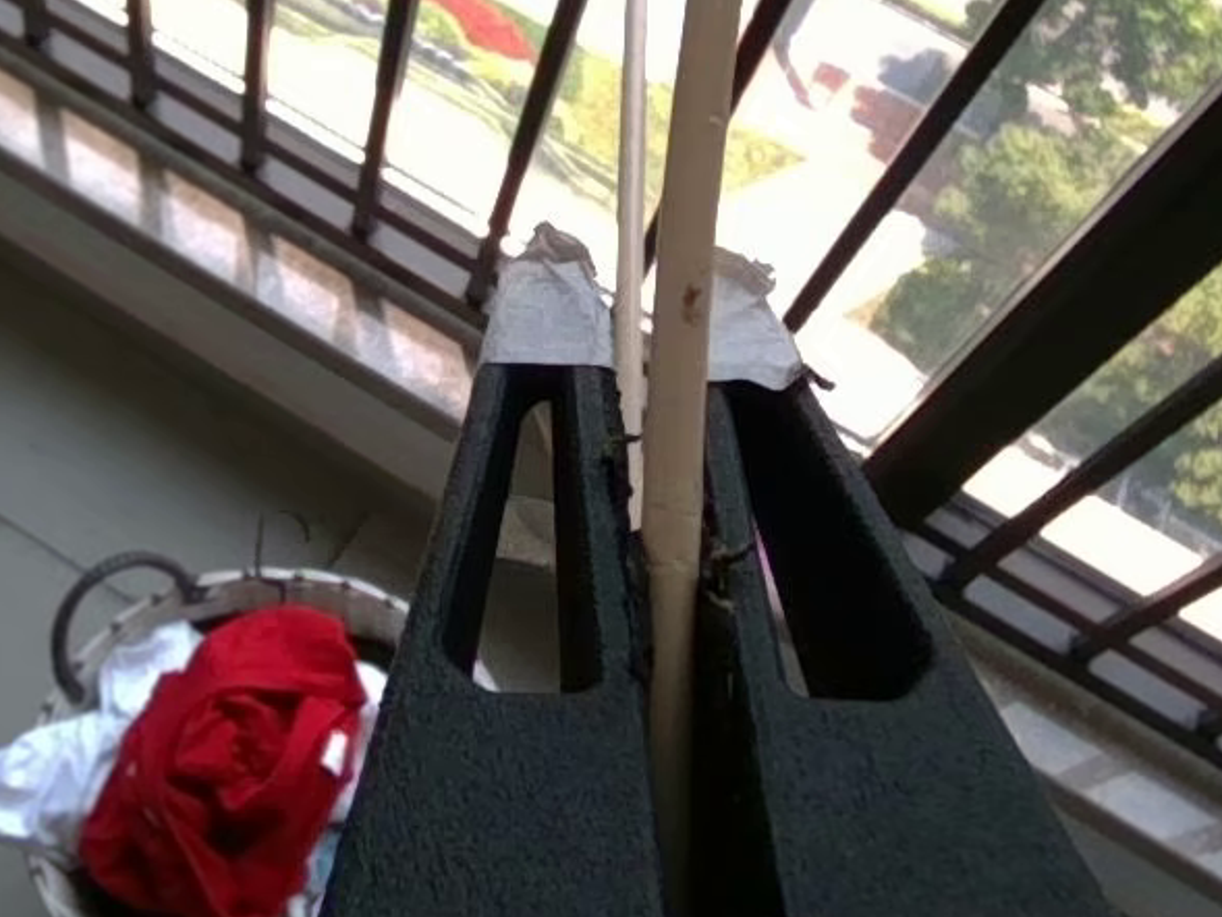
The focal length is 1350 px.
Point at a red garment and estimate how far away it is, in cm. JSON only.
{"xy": [210, 812], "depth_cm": 89.5}
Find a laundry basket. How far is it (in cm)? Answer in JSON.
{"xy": [220, 594], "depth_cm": 107.7}
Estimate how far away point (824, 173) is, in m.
0.978
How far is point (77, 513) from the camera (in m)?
1.404
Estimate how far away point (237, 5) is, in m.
1.189
